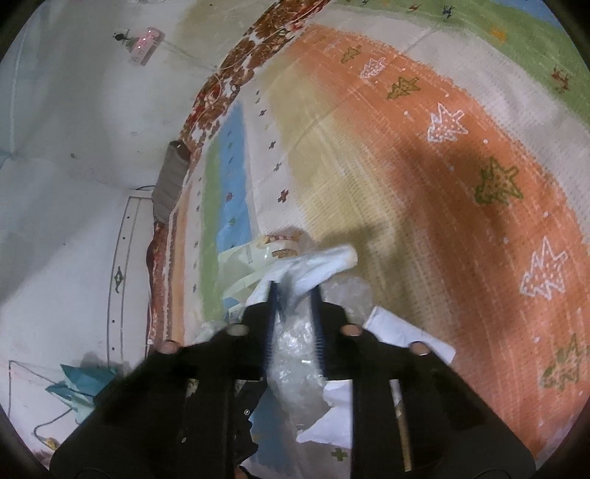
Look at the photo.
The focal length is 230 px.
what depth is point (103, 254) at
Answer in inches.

38.0 inches.

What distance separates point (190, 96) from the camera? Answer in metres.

0.848 metres.

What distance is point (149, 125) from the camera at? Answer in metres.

0.906 metres.

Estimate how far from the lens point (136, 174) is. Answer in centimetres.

114.8 centimetres.

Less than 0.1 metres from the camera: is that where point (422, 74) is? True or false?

False.

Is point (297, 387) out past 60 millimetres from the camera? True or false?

True.

